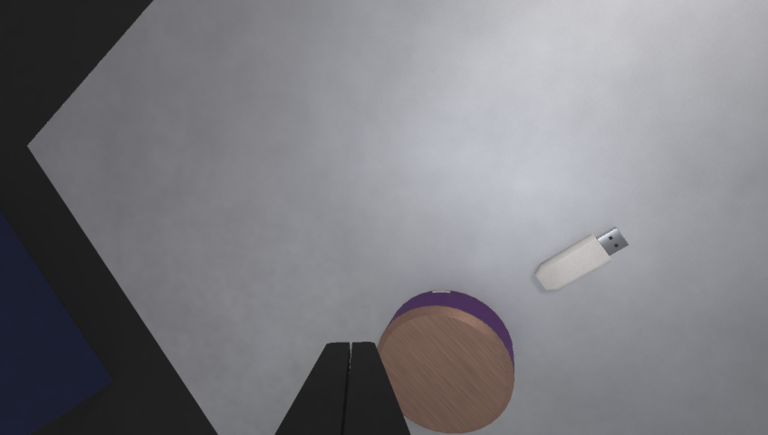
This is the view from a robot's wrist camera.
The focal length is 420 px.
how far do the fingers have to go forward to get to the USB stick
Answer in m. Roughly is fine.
0.11 m

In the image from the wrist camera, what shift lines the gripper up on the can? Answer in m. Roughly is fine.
0.05 m right, then 0.11 m down

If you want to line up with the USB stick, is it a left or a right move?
Right

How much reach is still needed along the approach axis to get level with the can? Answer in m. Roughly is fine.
0.09 m

